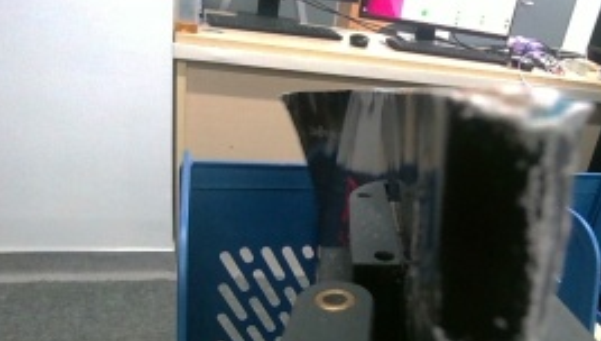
<question>How far do you reckon the spot at pixel [32, 229] is from the rack @ [245, 252] in centimetres? Roughly is fine. Answer in a sentence.</question>
<answer>The 3D distance between the spot at pixel [32, 229] and the rack @ [245, 252] comes to 145 centimeters.</answer>
<question>Find the depth of the rack @ [245, 252]. Report lengths in centimetres. Roughly is fine. Answer in a sentence.</question>
<answer>The camera's distance to the rack @ [245, 252] comes out to 25 centimeters.</answer>
<question>Work out how far the spot at pixel [276, 75] is from the spot at pixel [122, 30]. Report lengths in centimetres. Roughly is fine. Answer in a sentence.</question>
<answer>The actual distance between the spot at pixel [276, 75] and the spot at pixel [122, 30] is close to 42 centimeters.</answer>
<question>Find the distance between the spot at pixel [276, 75] and the camera. Report lengths in centimetres. Roughly is fine. Answer in a sentence.</question>
<answer>The spot at pixel [276, 75] sits 145 centimeters from the camera.</answer>
<question>From this vantage point, how far off is the spot at pixel [512, 3] in centimetres? Roughly is fine. Answer in a sentence.</question>
<answer>The depth of the spot at pixel [512, 3] is 178 centimeters.</answer>
<question>Estimate the camera's range to the spot at pixel [122, 30]. Report lengths in centimetres. Roughly is fine. Answer in a sentence.</question>
<answer>From where the picture was taken, the spot at pixel [122, 30] is about 131 centimeters away.</answer>
<question>Can you tell if the spot at pixel [32, 229] is closer to the camera than the spot at pixel [7, 30]? Write 1 for yes and 0 for no.</question>
<answer>0</answer>
